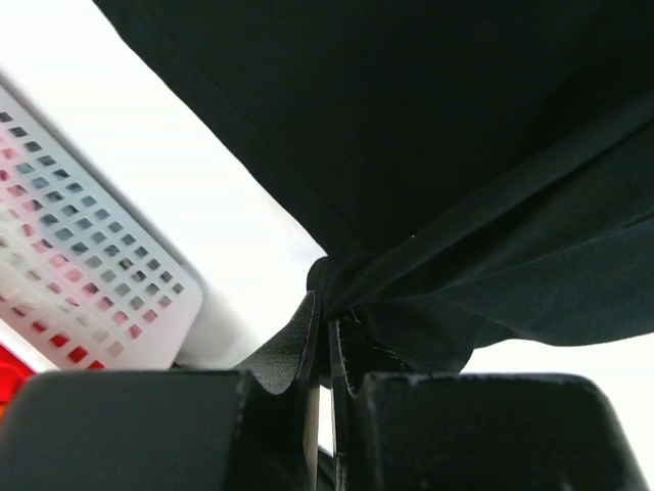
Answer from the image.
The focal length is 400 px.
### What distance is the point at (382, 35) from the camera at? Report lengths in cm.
approx. 14.3 centimeters

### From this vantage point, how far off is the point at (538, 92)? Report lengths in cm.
approx. 14.1 centimeters

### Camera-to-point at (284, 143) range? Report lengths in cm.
approx. 18.0 centimeters

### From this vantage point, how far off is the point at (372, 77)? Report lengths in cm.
approx. 15.4 centimeters

